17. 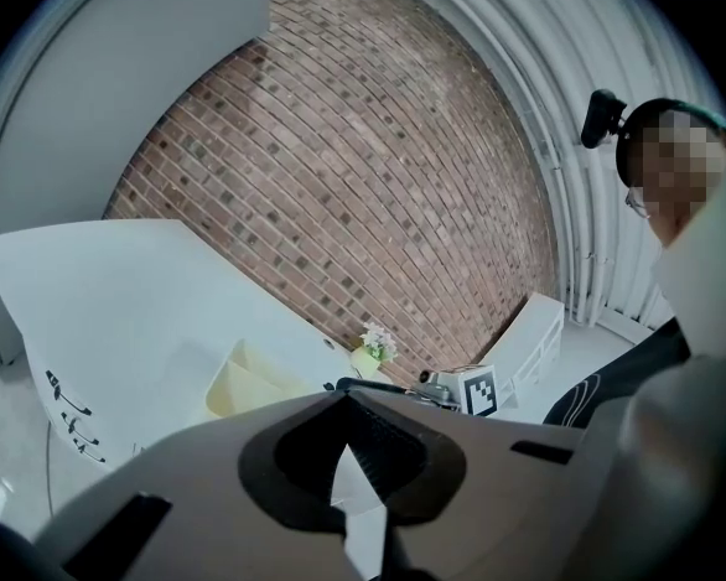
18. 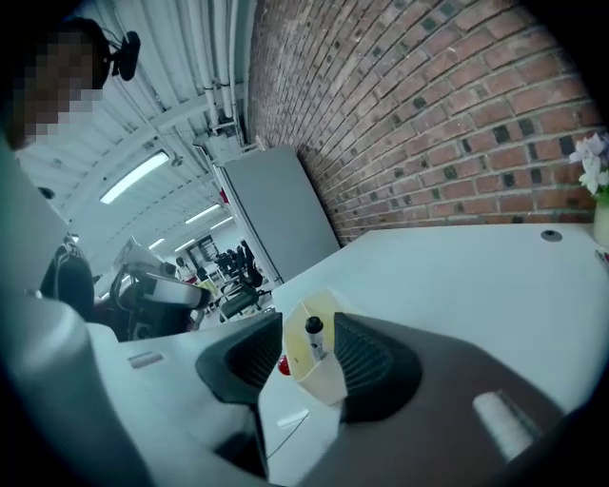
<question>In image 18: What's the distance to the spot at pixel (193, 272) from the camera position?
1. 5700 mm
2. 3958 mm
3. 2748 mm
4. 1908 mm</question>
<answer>3</answer>
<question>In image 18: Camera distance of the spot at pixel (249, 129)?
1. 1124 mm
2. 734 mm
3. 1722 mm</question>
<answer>3</answer>
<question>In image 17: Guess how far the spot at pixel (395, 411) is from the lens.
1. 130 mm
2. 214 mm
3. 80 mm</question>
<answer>3</answer>
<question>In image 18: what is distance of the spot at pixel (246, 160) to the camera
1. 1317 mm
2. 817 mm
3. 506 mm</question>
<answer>2</answer>
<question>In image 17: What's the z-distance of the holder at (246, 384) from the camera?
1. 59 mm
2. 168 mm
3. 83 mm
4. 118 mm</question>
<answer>2</answer>
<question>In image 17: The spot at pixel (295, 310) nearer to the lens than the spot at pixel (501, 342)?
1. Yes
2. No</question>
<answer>1</answer>
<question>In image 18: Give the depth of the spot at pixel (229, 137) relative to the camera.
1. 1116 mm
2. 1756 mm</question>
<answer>2</answer>
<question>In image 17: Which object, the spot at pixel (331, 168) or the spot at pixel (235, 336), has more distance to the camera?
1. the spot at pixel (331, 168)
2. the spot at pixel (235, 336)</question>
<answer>1</answer>
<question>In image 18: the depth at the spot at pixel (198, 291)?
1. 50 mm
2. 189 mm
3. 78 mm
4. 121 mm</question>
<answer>4</answer>
